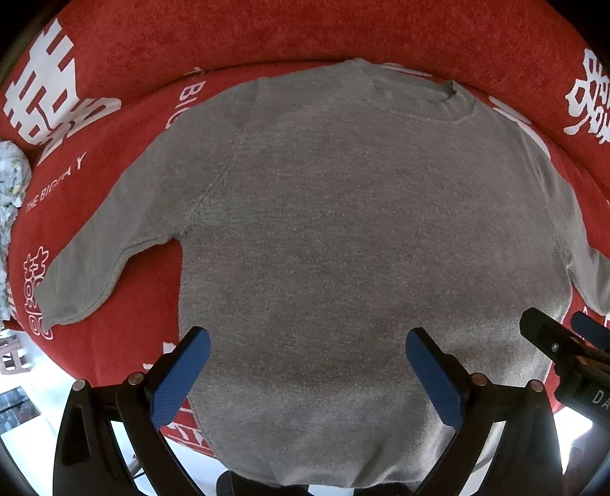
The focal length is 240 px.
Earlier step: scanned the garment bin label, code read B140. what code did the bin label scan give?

B140

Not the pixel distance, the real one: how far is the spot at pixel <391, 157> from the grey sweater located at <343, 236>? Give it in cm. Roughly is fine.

8

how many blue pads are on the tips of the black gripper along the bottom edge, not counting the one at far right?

two blue pads

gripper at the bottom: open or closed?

It's open, with its two blue-padded fingers apart.

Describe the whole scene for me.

A grey long-sleeved top is laid out on a red surface printed with white characters and lettering. Black gripper parts with blue pads reach in from the bottom and right edges. A pale, crumpled item sits at the left edge.

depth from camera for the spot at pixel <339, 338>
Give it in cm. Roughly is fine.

16

